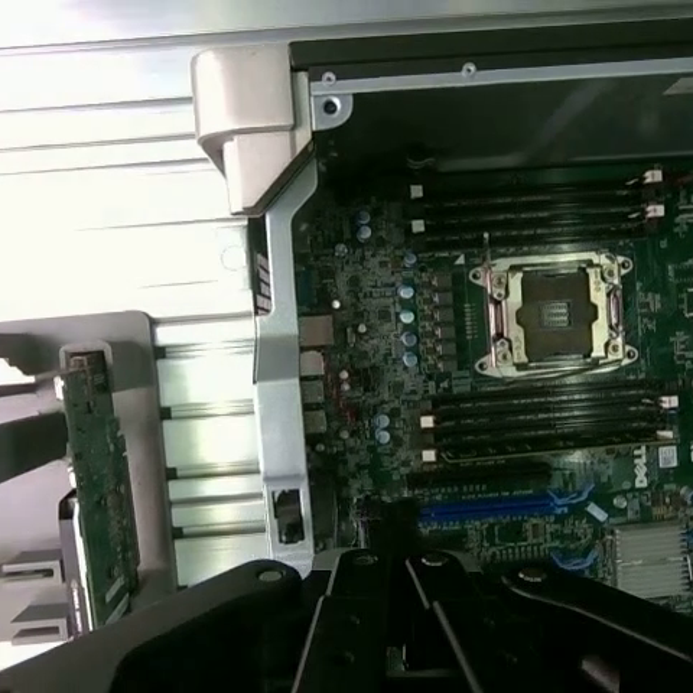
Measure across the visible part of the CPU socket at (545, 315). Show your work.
True size ≈ 8.4 cm
Endpoints: (488, 319), (622, 310)
Apparent size = √((622 - 488)² + (319 - 310)²) = 134 px
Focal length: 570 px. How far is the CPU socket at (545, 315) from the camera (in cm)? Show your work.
Depth = focal length × true size / apparent size = 570 × 8.4 / 134 = 35.7 cm
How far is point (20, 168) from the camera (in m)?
0.36
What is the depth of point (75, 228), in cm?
36.5
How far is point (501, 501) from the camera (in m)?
0.35
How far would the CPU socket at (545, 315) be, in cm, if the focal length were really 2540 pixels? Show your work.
Depth = focal length × true size / apparent size = 2540 × 8.4 / 134 = 159.2 cm
